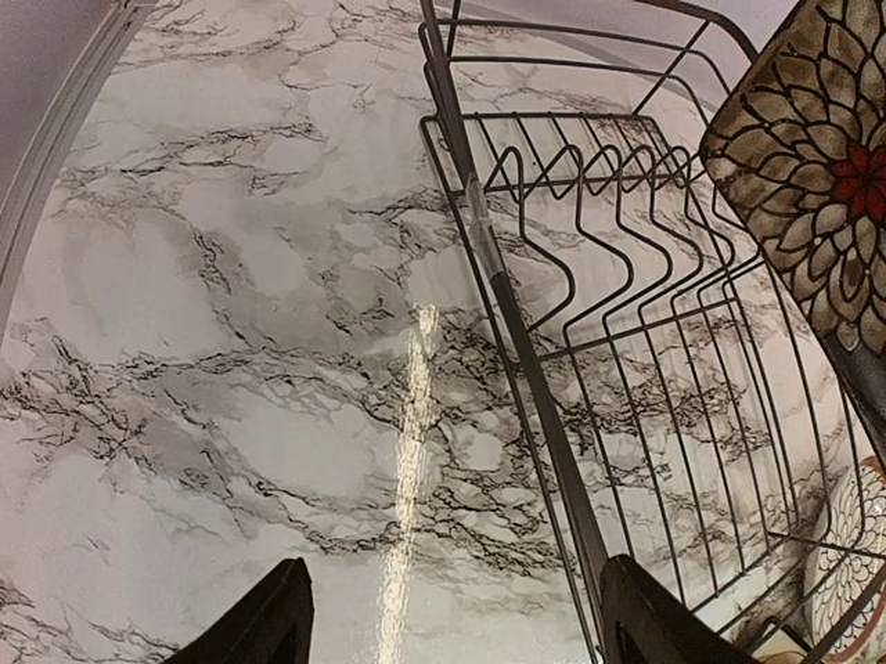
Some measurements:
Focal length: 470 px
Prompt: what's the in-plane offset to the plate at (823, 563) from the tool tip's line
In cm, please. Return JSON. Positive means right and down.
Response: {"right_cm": 34.0, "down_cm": 22.3}

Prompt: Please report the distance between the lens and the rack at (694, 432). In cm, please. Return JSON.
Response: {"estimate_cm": 29.5}

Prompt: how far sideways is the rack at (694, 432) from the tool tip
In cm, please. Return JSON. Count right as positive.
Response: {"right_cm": 16.9}

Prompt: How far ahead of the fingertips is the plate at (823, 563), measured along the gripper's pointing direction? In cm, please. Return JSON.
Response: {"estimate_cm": 13.2}

